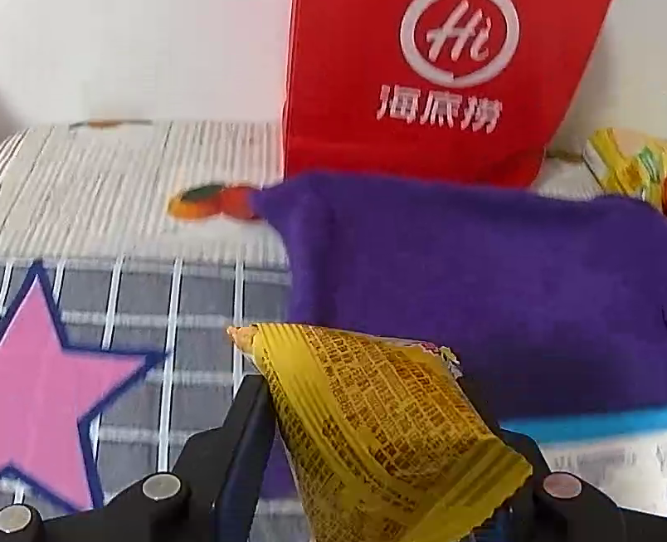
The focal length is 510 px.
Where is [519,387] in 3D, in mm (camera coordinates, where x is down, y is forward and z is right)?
(76, 311, 120)

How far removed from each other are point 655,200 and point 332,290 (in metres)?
0.346

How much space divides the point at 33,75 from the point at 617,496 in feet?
1.850

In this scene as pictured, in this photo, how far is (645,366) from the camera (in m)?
0.330

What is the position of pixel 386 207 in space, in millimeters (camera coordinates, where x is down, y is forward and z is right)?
(-48, 378, 39)

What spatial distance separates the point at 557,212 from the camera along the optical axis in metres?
0.396

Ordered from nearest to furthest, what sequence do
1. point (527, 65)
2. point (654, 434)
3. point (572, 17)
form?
point (654, 434) → point (572, 17) → point (527, 65)

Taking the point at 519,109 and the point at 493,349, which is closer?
the point at 493,349

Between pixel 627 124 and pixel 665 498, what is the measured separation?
1.552ft

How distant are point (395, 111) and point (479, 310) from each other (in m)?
0.158

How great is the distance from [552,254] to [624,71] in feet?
0.870

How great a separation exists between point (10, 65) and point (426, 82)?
1.286 ft

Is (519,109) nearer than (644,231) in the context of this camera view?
Yes

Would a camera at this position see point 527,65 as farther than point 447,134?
No

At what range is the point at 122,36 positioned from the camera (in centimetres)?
39.7

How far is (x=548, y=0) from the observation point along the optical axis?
0.955 feet

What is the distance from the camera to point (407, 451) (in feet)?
0.277

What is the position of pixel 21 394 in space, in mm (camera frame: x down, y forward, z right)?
(76, 263, -191)

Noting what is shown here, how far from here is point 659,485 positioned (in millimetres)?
211

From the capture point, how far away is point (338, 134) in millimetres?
380

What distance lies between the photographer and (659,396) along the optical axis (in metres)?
0.311

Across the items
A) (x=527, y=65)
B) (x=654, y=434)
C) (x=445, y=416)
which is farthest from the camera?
(x=527, y=65)

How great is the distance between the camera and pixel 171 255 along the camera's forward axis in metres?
0.351
